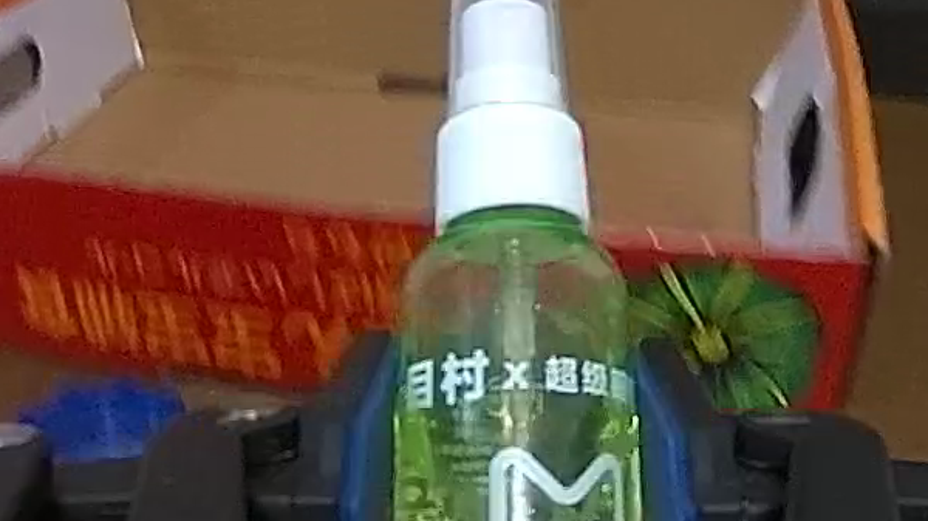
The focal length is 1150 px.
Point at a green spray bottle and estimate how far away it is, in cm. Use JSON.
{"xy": [517, 435], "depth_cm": 11.9}
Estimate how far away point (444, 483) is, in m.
0.118
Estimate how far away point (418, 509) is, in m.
0.118
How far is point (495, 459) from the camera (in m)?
0.118
